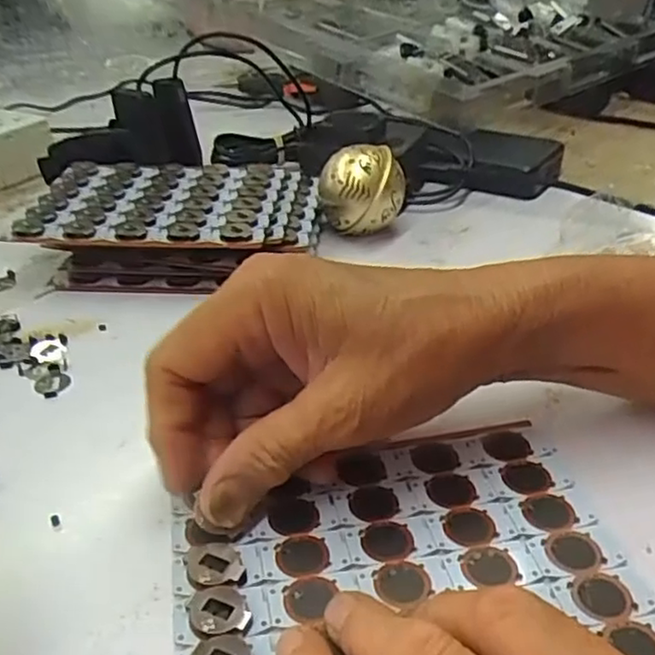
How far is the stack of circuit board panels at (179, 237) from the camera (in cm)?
43.0
